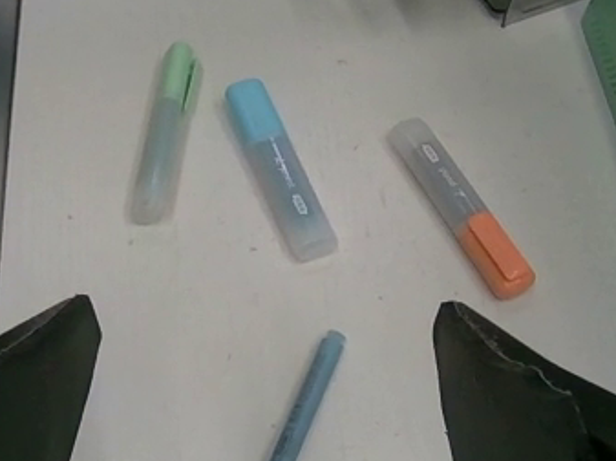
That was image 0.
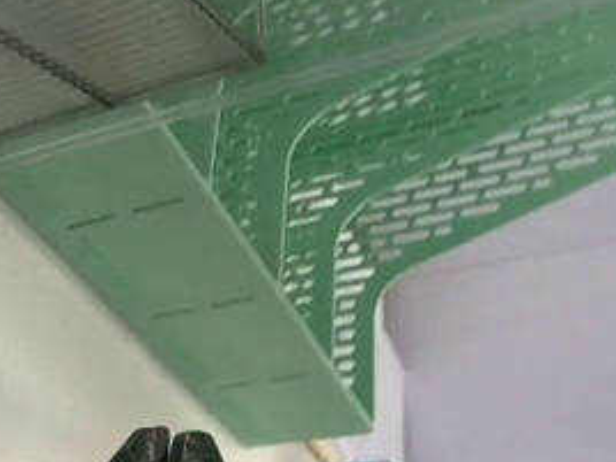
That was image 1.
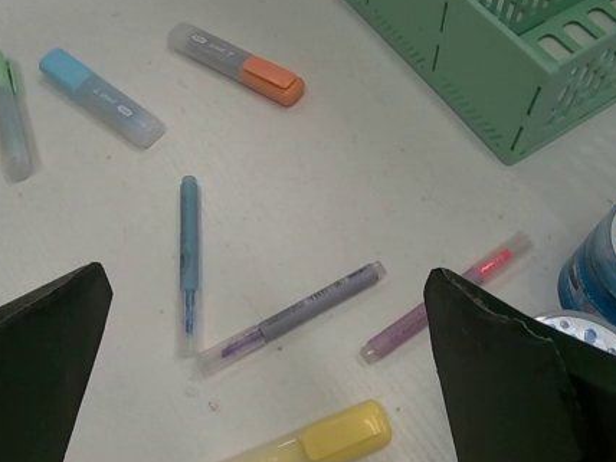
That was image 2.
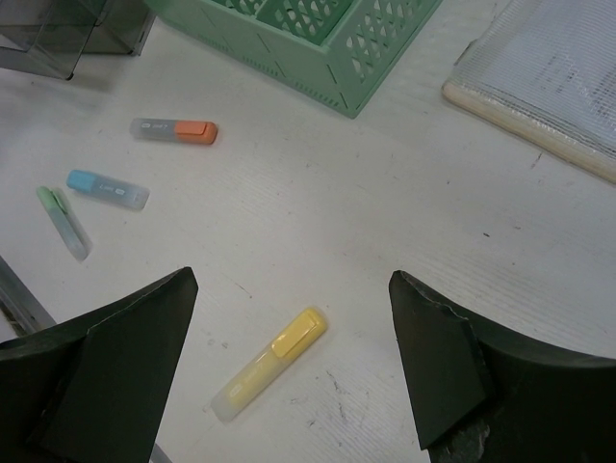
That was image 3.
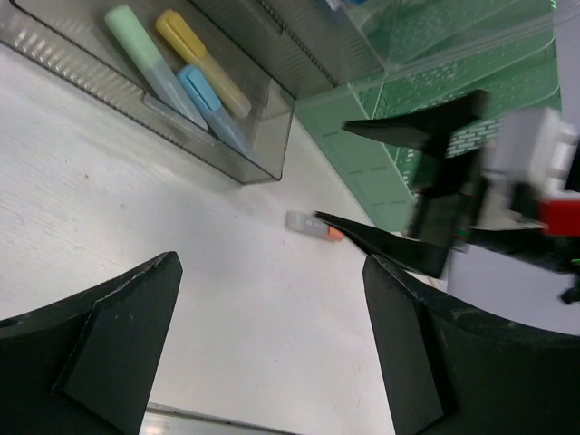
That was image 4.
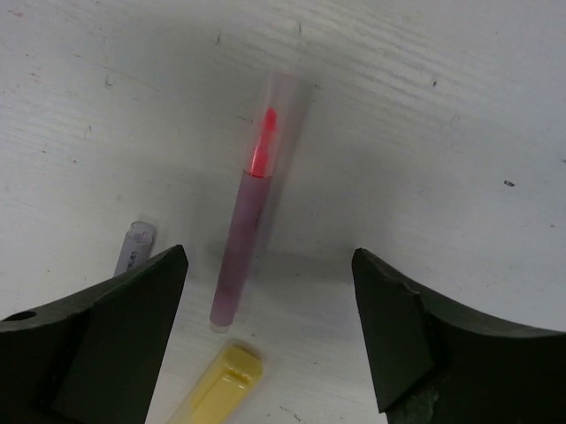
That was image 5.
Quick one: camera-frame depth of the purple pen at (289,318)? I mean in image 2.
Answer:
32.7 centimeters
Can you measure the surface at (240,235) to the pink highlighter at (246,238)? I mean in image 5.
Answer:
0.3 centimeters
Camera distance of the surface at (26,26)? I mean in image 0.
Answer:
45.9 centimeters
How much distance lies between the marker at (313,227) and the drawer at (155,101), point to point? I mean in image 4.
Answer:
26.5 centimeters
